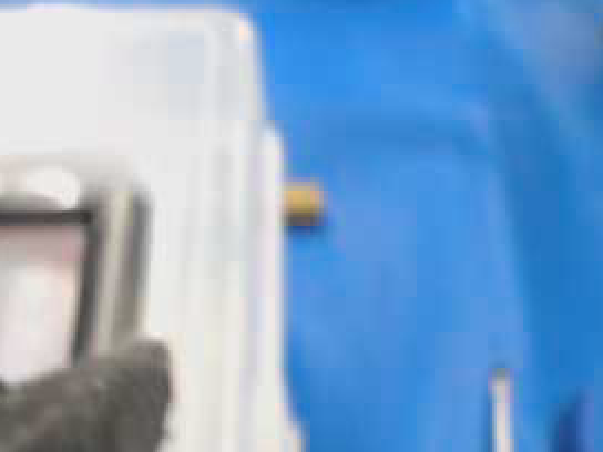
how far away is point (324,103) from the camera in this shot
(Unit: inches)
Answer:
approx. 25.0 inches
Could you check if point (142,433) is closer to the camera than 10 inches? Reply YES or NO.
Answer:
YES
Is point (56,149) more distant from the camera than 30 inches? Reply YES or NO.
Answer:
NO
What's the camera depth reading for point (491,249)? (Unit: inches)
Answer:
approx. 22.7 inches
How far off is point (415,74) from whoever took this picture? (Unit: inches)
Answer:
approx. 25.4 inches
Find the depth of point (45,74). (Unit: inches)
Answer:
approx. 18.5 inches
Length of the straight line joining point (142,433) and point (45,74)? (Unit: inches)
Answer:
approx. 12.9 inches
